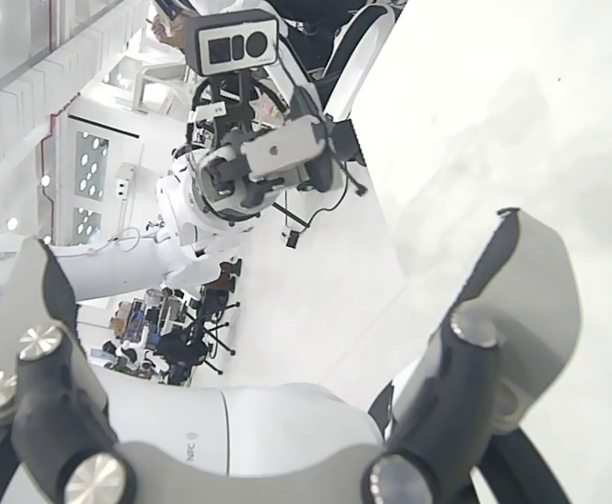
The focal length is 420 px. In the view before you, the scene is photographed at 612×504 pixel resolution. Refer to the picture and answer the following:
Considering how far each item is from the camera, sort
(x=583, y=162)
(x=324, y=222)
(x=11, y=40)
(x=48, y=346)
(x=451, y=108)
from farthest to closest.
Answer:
(x=11, y=40), (x=324, y=222), (x=451, y=108), (x=583, y=162), (x=48, y=346)

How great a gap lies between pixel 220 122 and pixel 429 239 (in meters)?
0.21

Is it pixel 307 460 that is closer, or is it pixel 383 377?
pixel 307 460

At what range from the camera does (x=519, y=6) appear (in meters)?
0.33

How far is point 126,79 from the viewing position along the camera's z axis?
16.939 feet

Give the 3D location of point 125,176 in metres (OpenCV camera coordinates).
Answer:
(-2.501, -1.090, 5.275)

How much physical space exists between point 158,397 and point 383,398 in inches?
24.41

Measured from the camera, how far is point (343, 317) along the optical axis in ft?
6.85

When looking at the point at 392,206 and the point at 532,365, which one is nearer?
the point at 532,365

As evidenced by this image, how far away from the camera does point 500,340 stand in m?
0.08

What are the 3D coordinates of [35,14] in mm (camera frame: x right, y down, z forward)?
(-3390, -3019, 4394)

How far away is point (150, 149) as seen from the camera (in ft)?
17.06

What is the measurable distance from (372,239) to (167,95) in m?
4.44

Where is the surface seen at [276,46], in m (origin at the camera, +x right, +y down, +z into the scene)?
(-0.020, -0.154, 0.282)

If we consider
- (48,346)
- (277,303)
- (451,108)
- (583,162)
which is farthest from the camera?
(277,303)

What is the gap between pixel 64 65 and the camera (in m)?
4.57

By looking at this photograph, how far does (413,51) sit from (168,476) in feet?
1.71

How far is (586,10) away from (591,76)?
52mm

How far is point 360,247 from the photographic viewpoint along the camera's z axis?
207.4 centimetres

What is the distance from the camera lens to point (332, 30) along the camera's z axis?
2382mm

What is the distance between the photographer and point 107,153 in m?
5.12

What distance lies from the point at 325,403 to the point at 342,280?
1656 mm

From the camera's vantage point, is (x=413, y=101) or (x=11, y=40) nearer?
(x=413, y=101)
